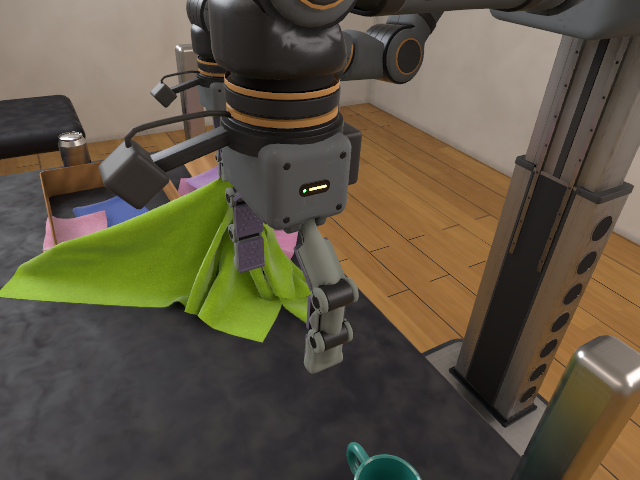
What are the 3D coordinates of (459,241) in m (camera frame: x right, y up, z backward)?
(0.722, -0.008, -2.471)

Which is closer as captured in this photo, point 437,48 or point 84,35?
point 84,35

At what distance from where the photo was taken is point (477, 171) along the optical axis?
3191 millimetres

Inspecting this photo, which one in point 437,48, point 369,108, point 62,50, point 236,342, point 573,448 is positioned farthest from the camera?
point 369,108

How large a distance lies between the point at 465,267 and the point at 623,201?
4.429ft

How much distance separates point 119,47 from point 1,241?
2.588m

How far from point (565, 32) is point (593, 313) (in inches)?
67.17

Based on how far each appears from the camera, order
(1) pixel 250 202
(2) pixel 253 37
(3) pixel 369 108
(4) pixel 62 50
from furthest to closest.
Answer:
(3) pixel 369 108
(4) pixel 62 50
(1) pixel 250 202
(2) pixel 253 37

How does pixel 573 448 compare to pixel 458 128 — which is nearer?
pixel 573 448

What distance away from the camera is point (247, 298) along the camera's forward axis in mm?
803

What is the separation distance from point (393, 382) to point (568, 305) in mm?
619

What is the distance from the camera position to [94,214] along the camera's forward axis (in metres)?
0.977

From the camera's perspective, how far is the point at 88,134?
3250 millimetres

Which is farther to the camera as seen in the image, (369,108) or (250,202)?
(369,108)

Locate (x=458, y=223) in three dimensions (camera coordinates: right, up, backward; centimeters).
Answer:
(76.0, 9.1, -262.1)

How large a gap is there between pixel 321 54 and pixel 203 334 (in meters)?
0.587

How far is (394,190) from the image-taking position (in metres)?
2.909

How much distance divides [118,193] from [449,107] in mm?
3519

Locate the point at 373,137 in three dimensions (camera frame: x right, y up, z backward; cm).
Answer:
(40.4, 77.4, -360.8)

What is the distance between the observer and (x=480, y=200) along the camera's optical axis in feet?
9.363

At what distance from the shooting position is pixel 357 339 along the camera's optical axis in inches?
29.26

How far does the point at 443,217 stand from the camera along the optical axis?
2667 mm

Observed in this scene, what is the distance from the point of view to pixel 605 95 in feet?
2.751
